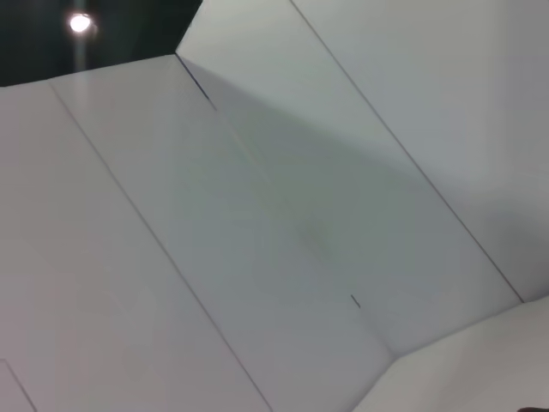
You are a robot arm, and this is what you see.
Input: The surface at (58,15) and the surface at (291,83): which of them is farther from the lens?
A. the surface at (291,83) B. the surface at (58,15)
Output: B
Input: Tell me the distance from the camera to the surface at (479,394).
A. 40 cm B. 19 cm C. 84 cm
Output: C
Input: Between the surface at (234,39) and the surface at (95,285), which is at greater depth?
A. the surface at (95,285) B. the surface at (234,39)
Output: B
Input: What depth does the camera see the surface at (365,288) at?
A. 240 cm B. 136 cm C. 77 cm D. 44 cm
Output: B
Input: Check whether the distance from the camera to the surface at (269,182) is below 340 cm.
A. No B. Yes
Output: B
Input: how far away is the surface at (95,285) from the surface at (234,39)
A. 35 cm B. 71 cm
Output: B
